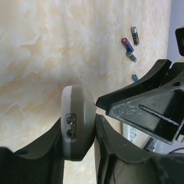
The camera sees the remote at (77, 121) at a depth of eleven centimetres.
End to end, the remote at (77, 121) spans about five centimetres.
